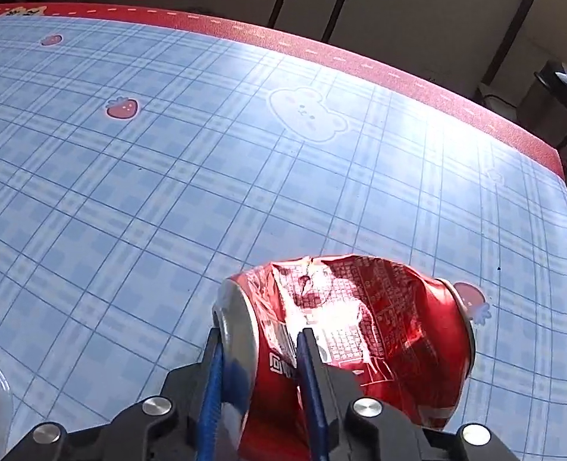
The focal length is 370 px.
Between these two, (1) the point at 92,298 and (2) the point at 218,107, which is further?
(2) the point at 218,107

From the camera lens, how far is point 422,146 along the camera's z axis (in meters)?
0.269

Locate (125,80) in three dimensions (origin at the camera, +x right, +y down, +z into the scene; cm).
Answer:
(-12.8, -12.5, 26.5)

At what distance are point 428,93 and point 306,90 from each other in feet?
0.420

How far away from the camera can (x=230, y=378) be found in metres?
0.107

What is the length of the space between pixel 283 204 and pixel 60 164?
0.149 m

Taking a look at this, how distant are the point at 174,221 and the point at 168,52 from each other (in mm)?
193

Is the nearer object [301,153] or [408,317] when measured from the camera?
[408,317]

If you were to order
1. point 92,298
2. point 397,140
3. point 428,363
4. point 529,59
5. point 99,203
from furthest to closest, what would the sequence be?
point 529,59 → point 397,140 → point 99,203 → point 92,298 → point 428,363

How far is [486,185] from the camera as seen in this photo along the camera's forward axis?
0.848 ft

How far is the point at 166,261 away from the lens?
18.2cm

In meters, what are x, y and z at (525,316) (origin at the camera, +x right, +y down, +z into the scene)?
(0.158, 0.053, 0.196)

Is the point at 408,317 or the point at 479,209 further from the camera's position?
the point at 479,209

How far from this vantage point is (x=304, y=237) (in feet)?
0.668

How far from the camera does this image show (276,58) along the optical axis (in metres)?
0.309

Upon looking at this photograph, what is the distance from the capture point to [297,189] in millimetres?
223

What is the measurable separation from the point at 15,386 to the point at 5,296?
0.168ft

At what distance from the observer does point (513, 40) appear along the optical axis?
89.6 cm

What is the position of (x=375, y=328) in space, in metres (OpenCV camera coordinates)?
(0.035, 0.037, 0.133)

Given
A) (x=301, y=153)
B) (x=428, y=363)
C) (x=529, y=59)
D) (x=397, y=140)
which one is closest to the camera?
(x=428, y=363)

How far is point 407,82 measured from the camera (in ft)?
1.070

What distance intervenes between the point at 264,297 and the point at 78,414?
0.340ft

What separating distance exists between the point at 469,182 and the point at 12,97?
0.387 metres
